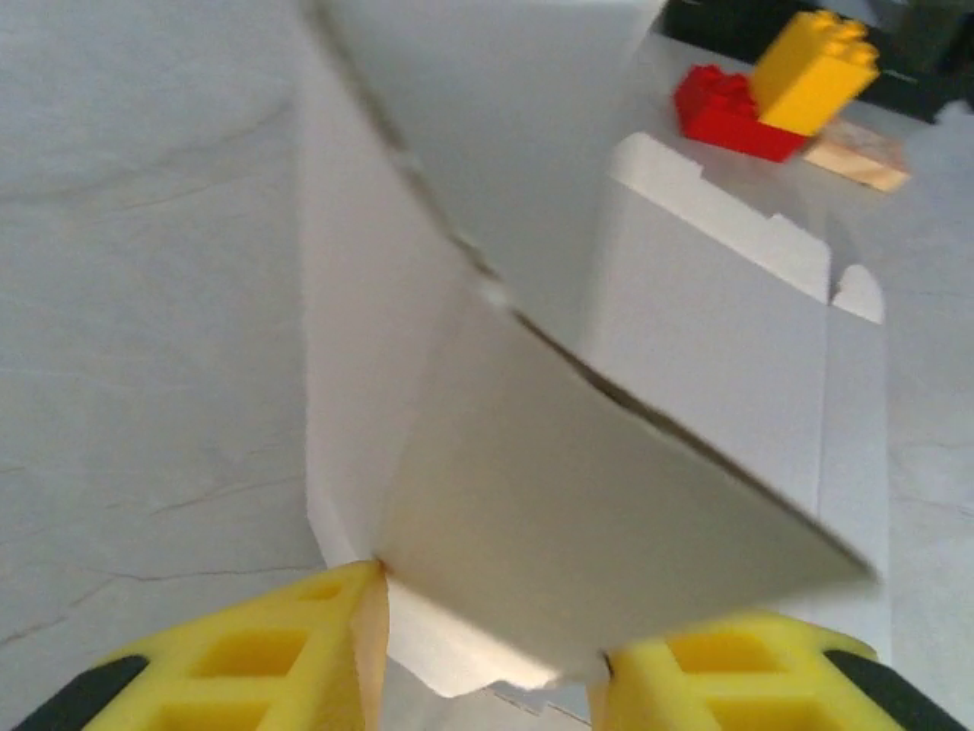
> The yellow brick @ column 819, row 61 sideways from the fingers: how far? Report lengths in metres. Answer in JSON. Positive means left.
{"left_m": -0.152}
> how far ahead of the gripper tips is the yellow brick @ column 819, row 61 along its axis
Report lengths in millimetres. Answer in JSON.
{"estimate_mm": 229}
